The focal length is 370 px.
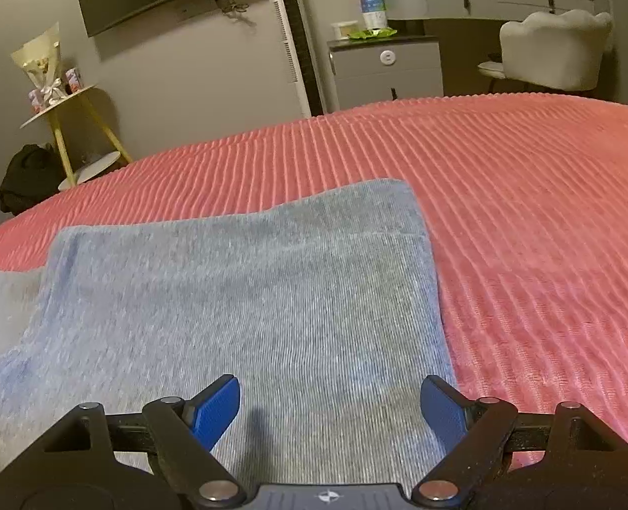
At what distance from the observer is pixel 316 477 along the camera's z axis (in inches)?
5.09

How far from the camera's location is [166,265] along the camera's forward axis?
24.8cm

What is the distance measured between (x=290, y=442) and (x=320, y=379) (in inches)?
1.27

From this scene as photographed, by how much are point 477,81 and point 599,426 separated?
1.527m

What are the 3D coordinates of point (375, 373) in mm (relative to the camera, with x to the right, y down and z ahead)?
(27, 52, 158)

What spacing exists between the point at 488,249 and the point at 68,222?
1.832ft

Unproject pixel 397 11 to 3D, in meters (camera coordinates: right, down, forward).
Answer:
(0.321, -0.983, 1.235)

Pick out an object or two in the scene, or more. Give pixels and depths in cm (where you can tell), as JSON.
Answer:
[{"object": "grey pants", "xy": [245, 296]}, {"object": "pink ribbed bedspread", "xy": [575, 256], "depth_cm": 21.3}]

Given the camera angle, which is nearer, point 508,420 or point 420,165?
point 508,420

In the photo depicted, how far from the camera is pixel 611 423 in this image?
0.120 m

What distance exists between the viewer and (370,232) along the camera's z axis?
225 mm

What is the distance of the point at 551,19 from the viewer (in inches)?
33.12

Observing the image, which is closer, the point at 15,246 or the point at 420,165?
the point at 420,165

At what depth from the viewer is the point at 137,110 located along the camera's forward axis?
1803mm

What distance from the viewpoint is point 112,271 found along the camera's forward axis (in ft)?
0.832

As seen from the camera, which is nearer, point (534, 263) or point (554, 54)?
point (534, 263)

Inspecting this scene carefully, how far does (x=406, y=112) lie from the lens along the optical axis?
0.487 m

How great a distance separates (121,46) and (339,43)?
119.5 cm
